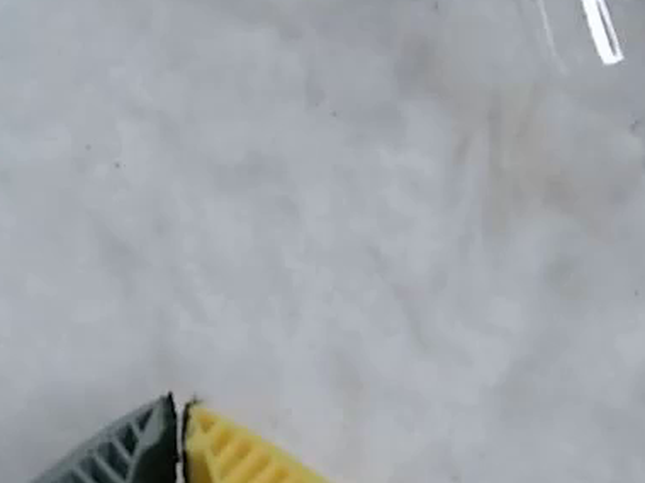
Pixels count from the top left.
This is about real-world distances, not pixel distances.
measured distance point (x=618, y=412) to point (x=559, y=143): 5.0 centimetres.
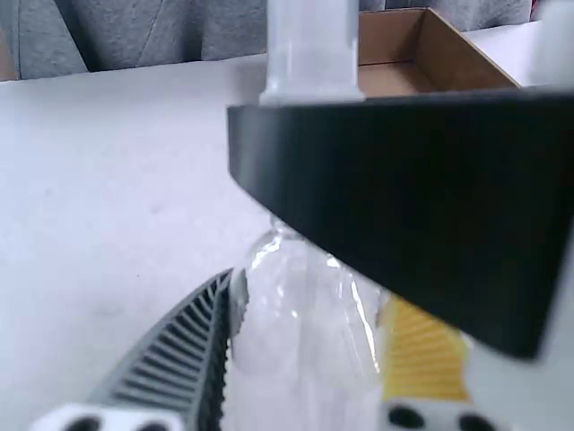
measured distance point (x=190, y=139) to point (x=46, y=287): 17.0 centimetres.
